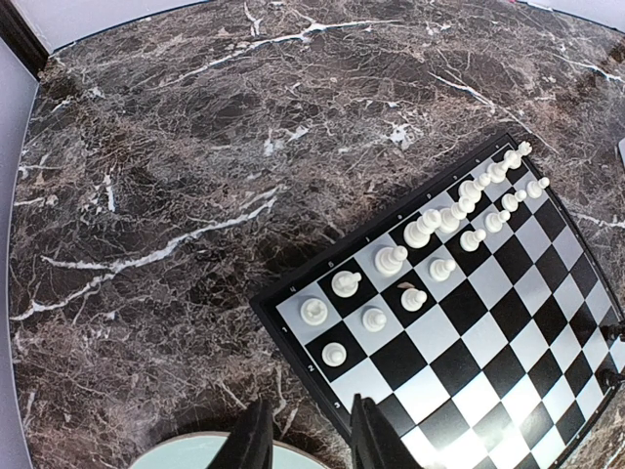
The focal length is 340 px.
the chessboard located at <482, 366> depth along approach from the jaw tips (inches): 3.7
L/R of the chessboard w.r.t. gripper: right
measured fingertip distance to the white chessmen located at <389, 258> (inches): 5.8
